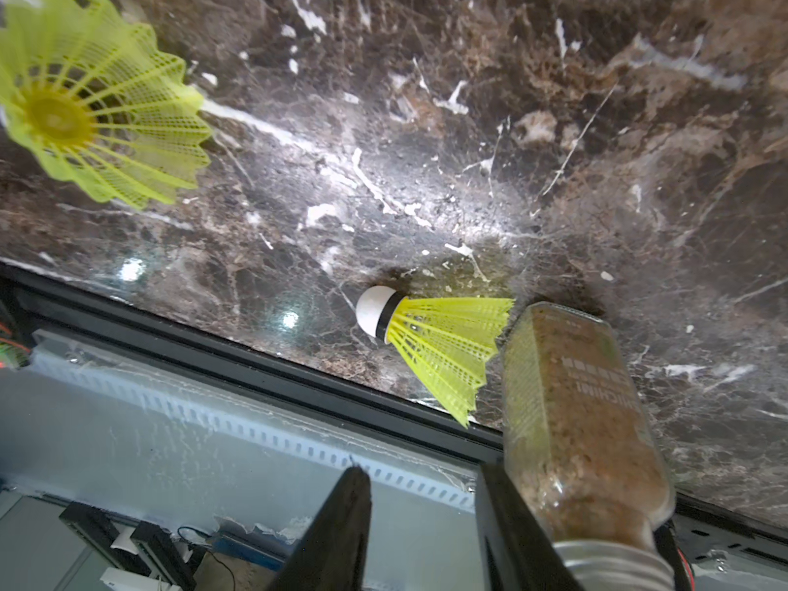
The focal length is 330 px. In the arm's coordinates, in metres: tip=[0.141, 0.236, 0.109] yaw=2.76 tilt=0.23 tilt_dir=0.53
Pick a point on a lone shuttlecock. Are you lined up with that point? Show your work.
Lone shuttlecock: pixel (433, 343)
Going straight down, the gripper lands at: (453, 272)
Offset right in the picture: about -0.006 m
Offset up in the picture: about -0.015 m
Picture right, in the arm's axes = (cos(yaw), sin(yaw)) = (cos(2.76), sin(2.76)) = (-0.928, 0.372)
Picture up, in the arm's axes = (-sin(yaw), cos(yaw)) = (-0.372, -0.928)
Move = offset right * picture right + offset up * picture up = -0.006 * (-0.928, 0.372) + (-0.015) * (-0.372, -0.928) = (0.011, 0.012) m
Target = tip + move = (0.141, 0.236) + (0.011, 0.012) = (0.152, 0.248) m
Length of the move = sqrt(0.011^2 + 0.012^2) = 0.016 m
Lined up (within 0.02 m)? 0.016 < 0.02, so yes
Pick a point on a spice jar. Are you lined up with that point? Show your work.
Spice jar: pixel (577, 424)
Going straight down, the gripper lands at: (453, 272)
Offset right in the picture: about 0.053 m
Offset up in the picture: about -0.014 m
Picture right, in the arm's axes = (cos(yaw), sin(yaw)) = (cos(2.76), sin(2.76)) = (-0.928, 0.372)
Picture up, in the arm's axes = (-sin(yaw), cos(yaw)) = (-0.372, -0.928)
Move = offset right * picture right + offset up * picture up = 0.053 * (-0.928, 0.372) + (-0.014) * (-0.372, -0.928) = (-0.044, 0.033) m
Target = tip + move = (0.141, 0.236) + (-0.044, 0.033) = (0.097, 0.269) m
Length of the move = sqrt((-0.044)^2 + 0.033^2) = 0.055 m
Lined up (within 0.02 m)? 0.055 >= 0.02, so no
